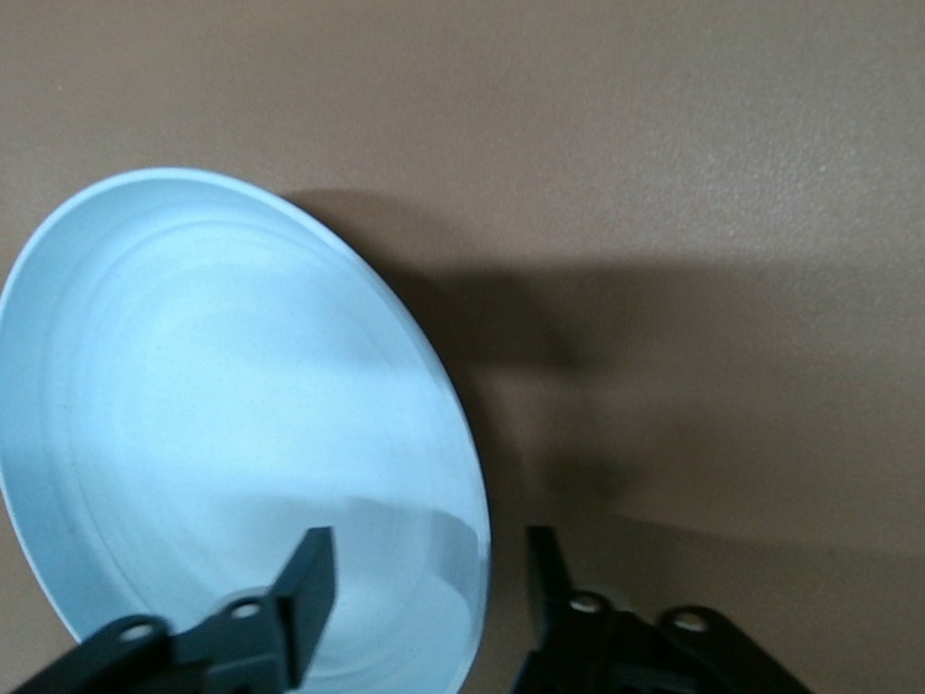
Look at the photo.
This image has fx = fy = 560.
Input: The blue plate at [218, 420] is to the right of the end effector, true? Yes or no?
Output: no
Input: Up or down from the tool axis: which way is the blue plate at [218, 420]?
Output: Shift up.
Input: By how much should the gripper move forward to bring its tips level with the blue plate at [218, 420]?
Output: Something like 0.038m.
